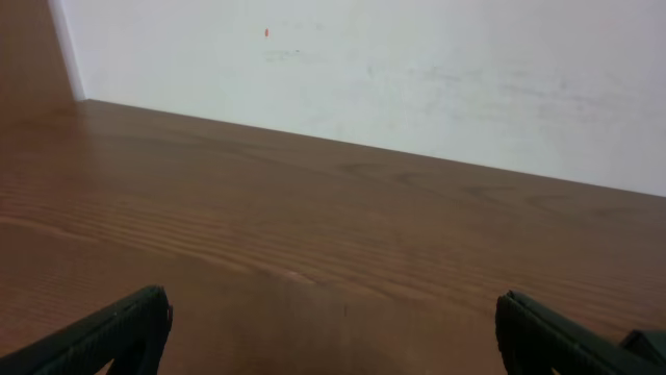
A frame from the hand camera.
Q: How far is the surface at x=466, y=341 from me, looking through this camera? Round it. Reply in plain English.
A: From the lens, the surface at x=466, y=341 is about 29 cm away.
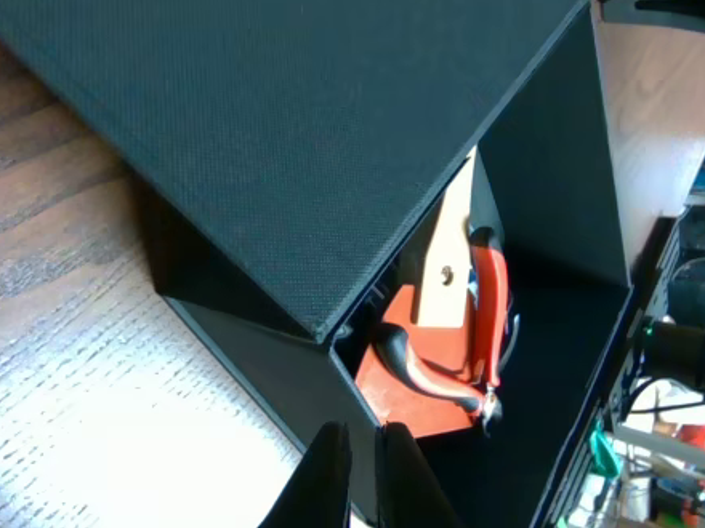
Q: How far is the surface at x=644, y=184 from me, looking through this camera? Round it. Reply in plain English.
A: From the lens, the surface at x=644, y=184 is about 59 cm away.
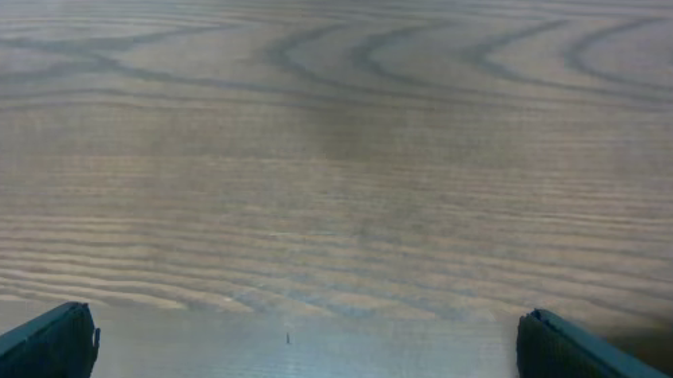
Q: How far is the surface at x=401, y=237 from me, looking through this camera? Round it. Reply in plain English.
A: From the lens, the surface at x=401, y=237 is about 40 cm away.
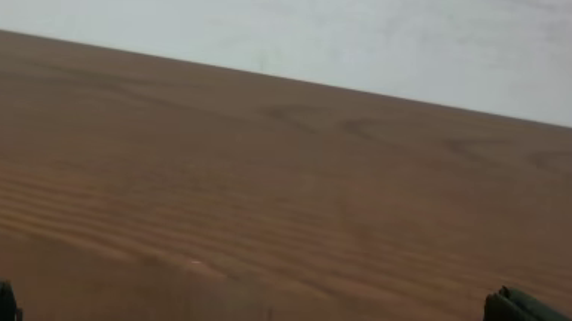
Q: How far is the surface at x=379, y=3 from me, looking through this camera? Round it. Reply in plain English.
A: From the lens, the surface at x=379, y=3 is about 57 cm away.
